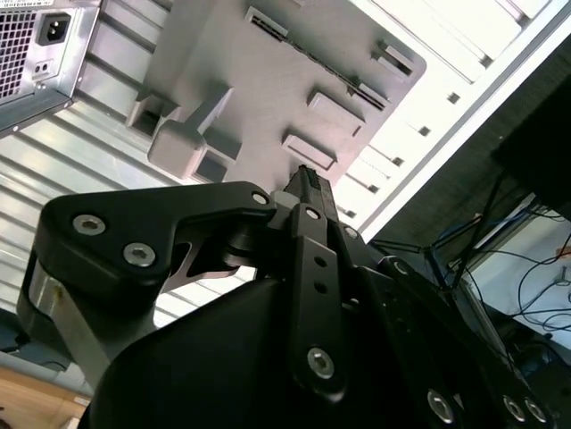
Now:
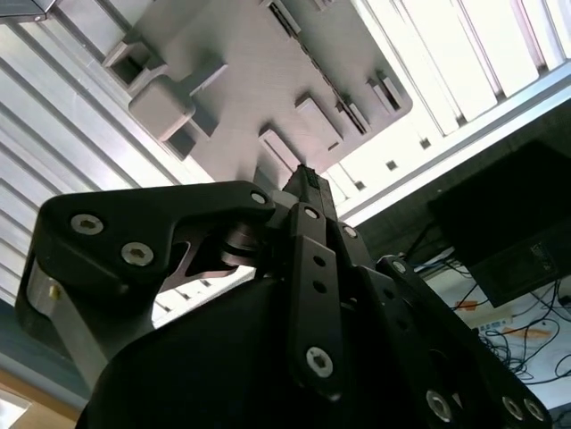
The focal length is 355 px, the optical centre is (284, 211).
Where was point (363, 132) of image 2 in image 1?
[382, 108]
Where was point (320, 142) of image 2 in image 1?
[343, 131]
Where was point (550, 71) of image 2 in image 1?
out of view
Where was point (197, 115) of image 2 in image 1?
[218, 143]
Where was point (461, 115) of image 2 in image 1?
[485, 56]
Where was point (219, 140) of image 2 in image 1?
[246, 160]
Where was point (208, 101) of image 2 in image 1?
[225, 126]
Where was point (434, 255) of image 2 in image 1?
[515, 206]
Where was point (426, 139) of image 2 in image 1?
[453, 94]
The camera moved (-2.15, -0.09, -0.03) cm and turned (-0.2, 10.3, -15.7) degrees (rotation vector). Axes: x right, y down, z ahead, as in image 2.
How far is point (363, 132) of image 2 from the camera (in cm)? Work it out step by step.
Same point in image 1: (382, 108)
Lens distortion: small
With the camera's turn undone = (382, 108) rotated by (0.2, -10.3, 15.7) degrees = (340, 131)
Shift in x = 340 − 363 = -23 px
Pixels from centre = 340 − 284 = 56 px
Depth = (focal length × move right − pixels from centre × move ahead) ÷ shift = (355 × (-2.15) − 56 × (-0.03)) ÷ (-23) = (-763.25 − (-1.68)) ÷ (-23) = -761.57 ÷ (-23) = 33.1 cm
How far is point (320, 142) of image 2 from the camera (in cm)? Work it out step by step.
Same point in image 1: (343, 131)
Lens distortion: small
With the camera's turn undone = (343, 131) rotated by (0.2, -10.3, 15.7) degrees = (299, 141)
Shift in x = 299 − 320 = -21 px
Pixels from centre = 299 − 284 = 15 px
Depth = (focal length × move right − pixels from centre × move ahead) ÷ shift = (355 × (-2.15) − 15 × (-0.03)) ÷ (-21) = (-763.25 − (-0.45)) ÷ (-21) = -762.8 ÷ (-21) = 36.3 cm
